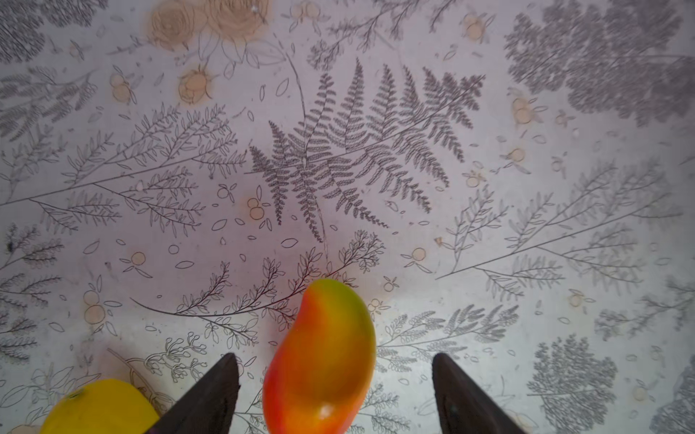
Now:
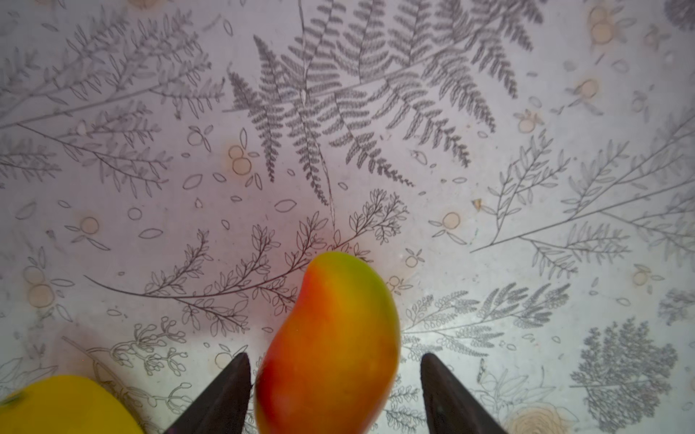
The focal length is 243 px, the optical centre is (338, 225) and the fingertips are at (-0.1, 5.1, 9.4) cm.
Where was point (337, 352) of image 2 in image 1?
[326, 361]
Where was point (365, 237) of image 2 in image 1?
[351, 267]
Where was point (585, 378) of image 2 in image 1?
[540, 388]
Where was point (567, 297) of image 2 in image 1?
[517, 316]
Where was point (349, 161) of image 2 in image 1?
[338, 209]
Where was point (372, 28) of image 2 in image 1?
[354, 115]
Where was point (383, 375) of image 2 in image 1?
[363, 382]
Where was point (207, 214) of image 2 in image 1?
[229, 249]
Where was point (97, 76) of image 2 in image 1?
[155, 149]
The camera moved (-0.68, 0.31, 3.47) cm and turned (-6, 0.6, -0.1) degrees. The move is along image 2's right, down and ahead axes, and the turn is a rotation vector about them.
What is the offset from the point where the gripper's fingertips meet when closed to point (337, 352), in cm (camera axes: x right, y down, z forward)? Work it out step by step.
Same point in image 1: (326, 361)
Lens distortion: small, but non-square pixels can throw off triangulation
Estimated depth: about 8.3 cm
Right of the camera: about 0.0 cm
Down from the camera: about 4.1 cm
Offset = (right, down, depth) - fingertips = (0.0, 4.1, 8.3) - (-0.1, 5.1, 9.4) = (0.1, -1.0, -1.1) cm
Would the fingertips close on that exact spot? maybe
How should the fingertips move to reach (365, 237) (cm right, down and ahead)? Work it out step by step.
Same point in image 1: (351, 267)
Lens distortion: small
Corrected for the turn = (351, 267) rotated by (6, -0.6, 0.1) degrees = (348, 241)
Disparity in x = 348 - 365 = -17 px
Pixels from centre = 348 - 338 = 10 px
Depth = (focal length * move right - pixels from centre * move ahead) / disparity = (243 * (-0.68) - 10 * 3.47) / (-17) = (-165.24 - 34.7) / (-17) = -199.94 / (-17) = 11.8 cm
Right of the camera = (x - centre x) * depth / focal length = (365 - 338) * 11.8 / 243 = 1.3 cm
Down from the camera = (y - centre y) * depth / focal length = (237 - 225) * 11.8 / 243 = 0.6 cm
Offset = (right, down, depth) - fingertips = (1.3, 0.6, 11.8) - (-0.1, 5.1, 9.4) = (1.4, -4.5, 2.4) cm
Would the fingertips close on that exact spot? no
